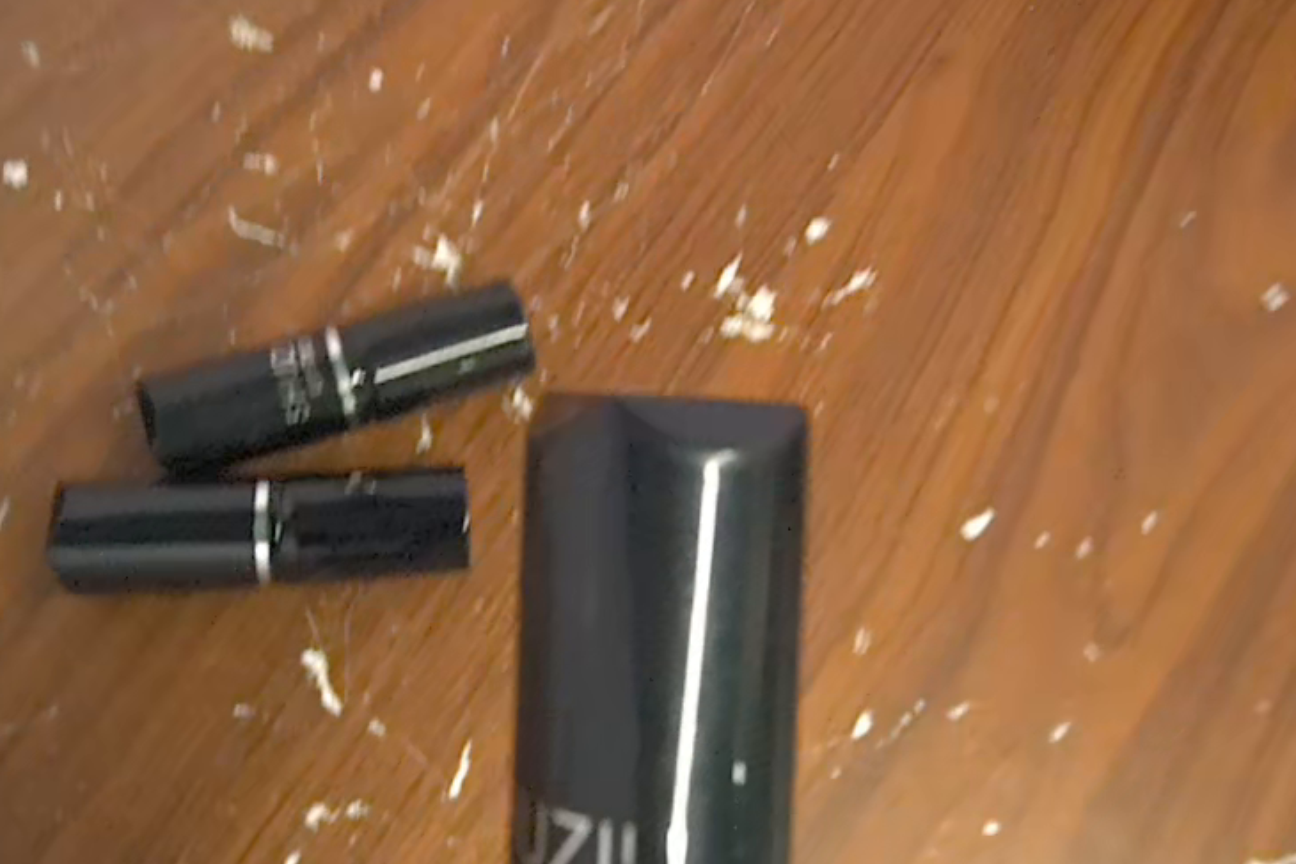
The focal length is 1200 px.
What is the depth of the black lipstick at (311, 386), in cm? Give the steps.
Real span ≈ 7.4 cm
Edge pixels: (147, 432), (528, 326)
Span in pixels = √((528 - 147)² + (432 - 326)²) = 395 px
Depth = focal length · real span / span in pixels = 1200 · 7.4 / 395 = 22.5 cm
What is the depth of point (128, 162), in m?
0.260
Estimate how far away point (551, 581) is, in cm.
8.2
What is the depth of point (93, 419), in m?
0.242
